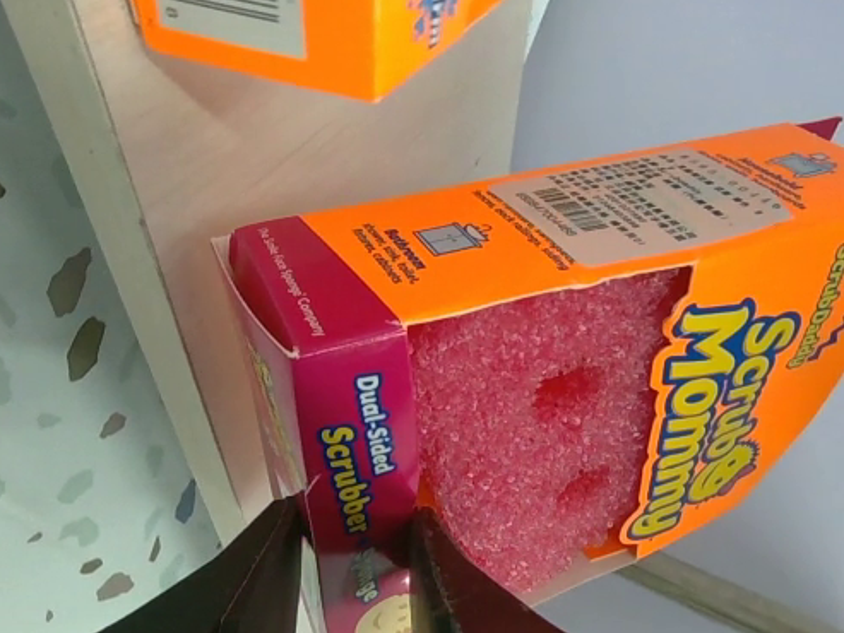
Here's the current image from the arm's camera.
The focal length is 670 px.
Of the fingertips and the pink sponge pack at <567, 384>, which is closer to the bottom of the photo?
the fingertips

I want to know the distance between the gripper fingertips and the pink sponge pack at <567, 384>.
55 mm

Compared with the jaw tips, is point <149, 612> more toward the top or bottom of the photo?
bottom

